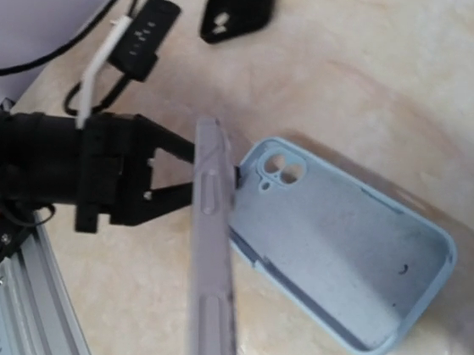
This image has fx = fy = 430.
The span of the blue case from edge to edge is 8 centimetres.
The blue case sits 22 centimetres from the camera.
